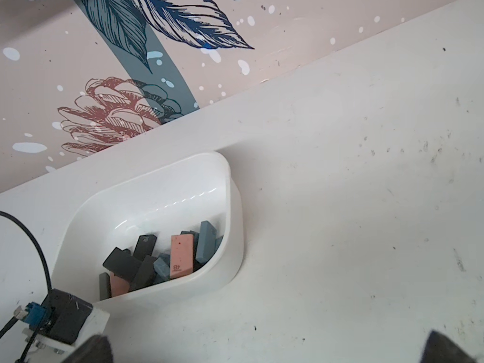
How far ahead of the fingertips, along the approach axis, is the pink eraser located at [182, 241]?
~23.3 centimetres
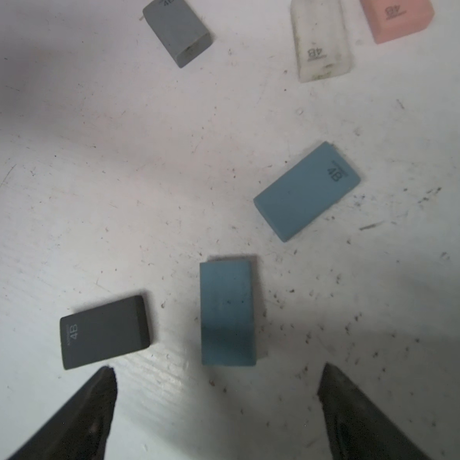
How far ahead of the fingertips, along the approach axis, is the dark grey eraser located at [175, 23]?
~13.1 centimetres
